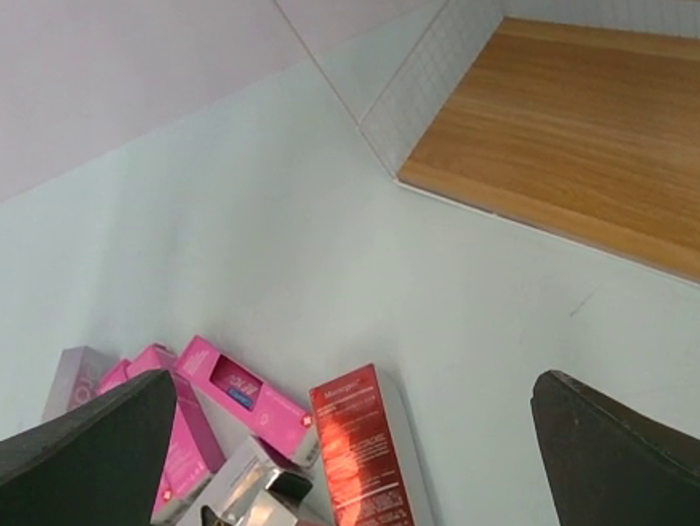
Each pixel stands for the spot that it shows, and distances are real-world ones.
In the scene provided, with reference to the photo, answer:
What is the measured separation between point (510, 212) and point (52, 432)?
438mm

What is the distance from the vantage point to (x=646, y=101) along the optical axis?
485mm

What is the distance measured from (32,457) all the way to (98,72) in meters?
0.763

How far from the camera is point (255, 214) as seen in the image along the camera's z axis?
0.660 meters

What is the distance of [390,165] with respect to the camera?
573 millimetres

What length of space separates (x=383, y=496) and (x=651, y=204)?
10.79 inches

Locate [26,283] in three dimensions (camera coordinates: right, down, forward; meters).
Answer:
(-0.423, 0.027, 0.819)

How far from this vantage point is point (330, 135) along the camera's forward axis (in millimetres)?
663

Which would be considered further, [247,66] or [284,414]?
[247,66]

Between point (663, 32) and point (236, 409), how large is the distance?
1.505ft

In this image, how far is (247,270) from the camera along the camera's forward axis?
0.625 metres

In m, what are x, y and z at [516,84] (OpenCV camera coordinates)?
(0.146, -0.156, 0.558)

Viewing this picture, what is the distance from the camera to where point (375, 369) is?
457 mm

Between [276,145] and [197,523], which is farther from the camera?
[276,145]

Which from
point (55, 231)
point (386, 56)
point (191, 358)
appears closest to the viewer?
point (191, 358)

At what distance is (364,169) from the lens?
615mm

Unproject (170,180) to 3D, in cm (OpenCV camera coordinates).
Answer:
(-21.7, -9.9, 76.7)

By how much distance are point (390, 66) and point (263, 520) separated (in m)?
0.467

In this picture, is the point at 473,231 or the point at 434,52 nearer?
the point at 473,231

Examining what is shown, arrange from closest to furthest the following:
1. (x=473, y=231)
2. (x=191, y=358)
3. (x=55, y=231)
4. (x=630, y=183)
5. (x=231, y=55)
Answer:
(x=630, y=183), (x=473, y=231), (x=191, y=358), (x=231, y=55), (x=55, y=231)

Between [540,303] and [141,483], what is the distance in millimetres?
380

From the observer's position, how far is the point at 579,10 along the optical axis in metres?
0.562

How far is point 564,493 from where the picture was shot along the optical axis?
0.125 meters
